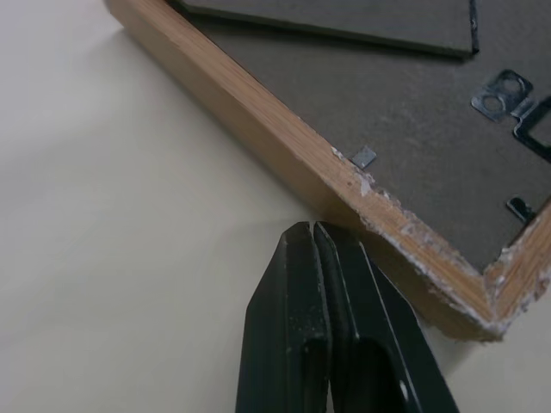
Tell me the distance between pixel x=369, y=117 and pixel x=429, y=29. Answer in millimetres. 46 millimetres.
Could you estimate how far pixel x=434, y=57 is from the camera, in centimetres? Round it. 12 centimetres.
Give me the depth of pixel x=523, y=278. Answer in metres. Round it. 0.08 metres.
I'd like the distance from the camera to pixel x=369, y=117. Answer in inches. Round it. 4 inches.
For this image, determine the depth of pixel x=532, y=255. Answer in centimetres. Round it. 8 centimetres.
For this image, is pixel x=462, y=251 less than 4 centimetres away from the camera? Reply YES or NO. NO.
